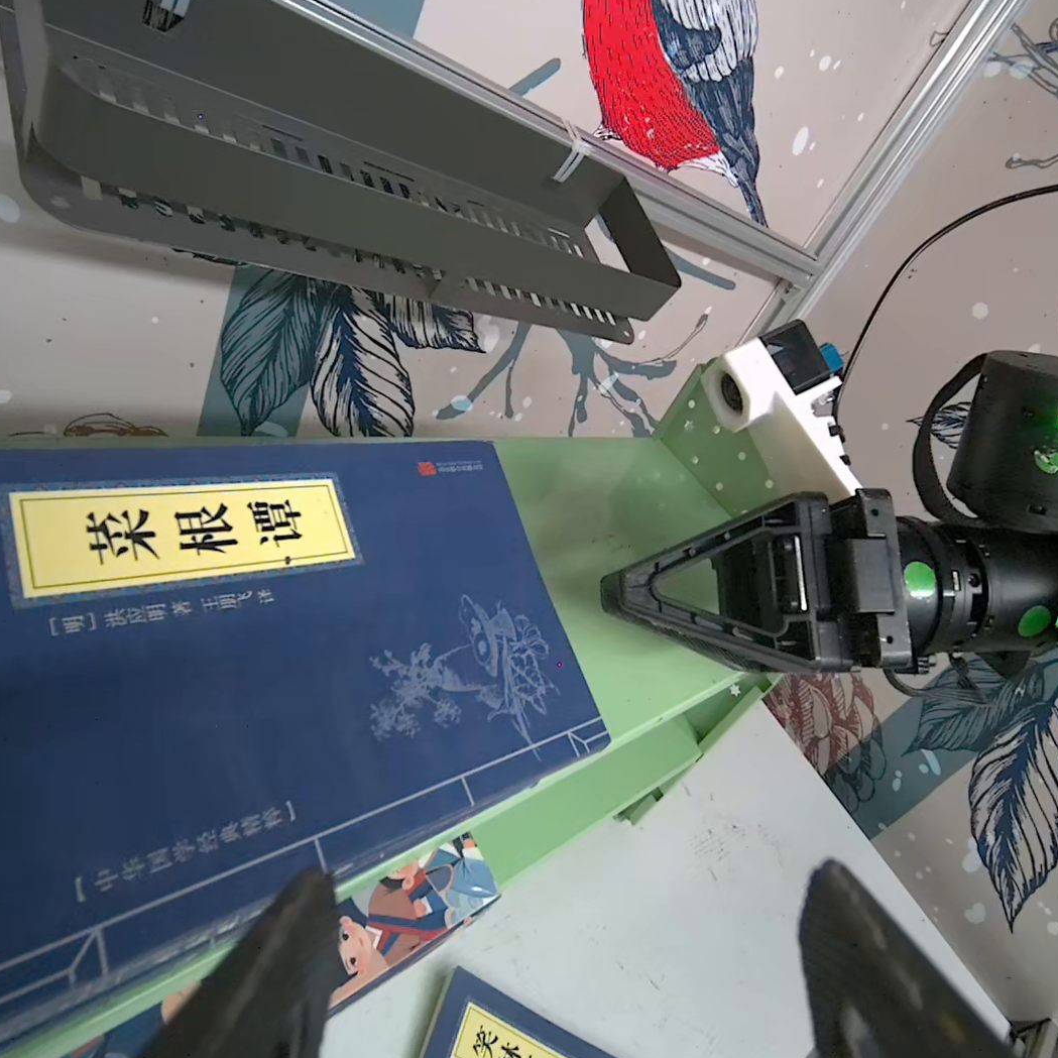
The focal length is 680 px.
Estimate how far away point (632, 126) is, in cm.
60.8
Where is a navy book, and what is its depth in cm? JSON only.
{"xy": [264, 664], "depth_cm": 20.3}
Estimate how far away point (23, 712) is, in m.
0.164
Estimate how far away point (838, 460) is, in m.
0.303
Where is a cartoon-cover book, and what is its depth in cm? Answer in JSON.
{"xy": [440, 891], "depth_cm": 34.5}
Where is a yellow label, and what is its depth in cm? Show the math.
Location: (110, 538)
Edges: (177, 485), (188, 580)
Span in pixels = √((188 − 177)² + (580 − 485)²) = 96 px
Actual span ≈ 3.0 cm
Depth = focal length × actual span ÷ span in pixels = 680 × 3.0 ÷ 96 = 21.2 cm
